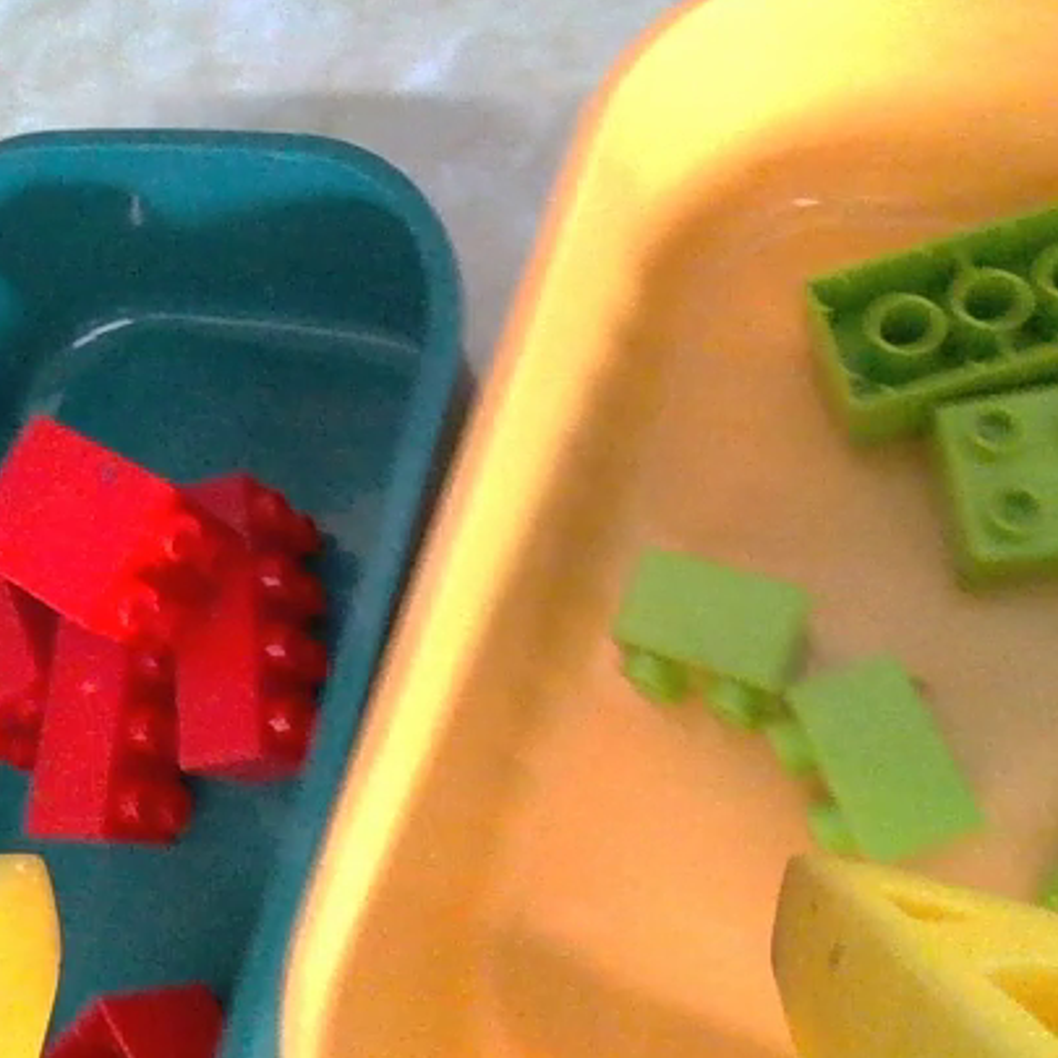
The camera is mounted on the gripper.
If air were blown at the lime-green studded lego near (714, 628) from the photo's middle outward, which way would the lime-green studded lego near (714, 628) be pushed, left or right?
A. left
B. right
=> B
From the middle of the image, which direction, right or left, should a sideways sweep go so that it reaches the border having never met the lime-green studded lego near (714, 628)?
A. right
B. left
=> B
